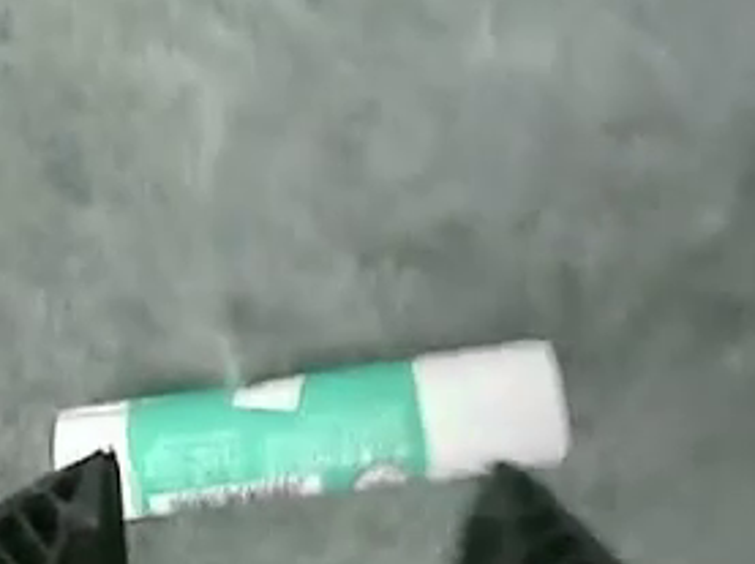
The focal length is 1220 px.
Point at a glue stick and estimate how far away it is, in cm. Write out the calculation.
Pixel: (445, 412)
Opposite edges: (301, 375), (318, 491)
Size in pixels = sqrt((318 - 301)^2 + (491 - 375)^2) = 117 px
Real size: about 1.9 cm
Distance from the camera = focal length * real size / size in pixels = 1220 * 1.9 / 117 = 19.8 cm
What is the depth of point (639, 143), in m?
0.214
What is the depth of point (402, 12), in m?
0.224
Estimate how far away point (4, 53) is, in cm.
23.3
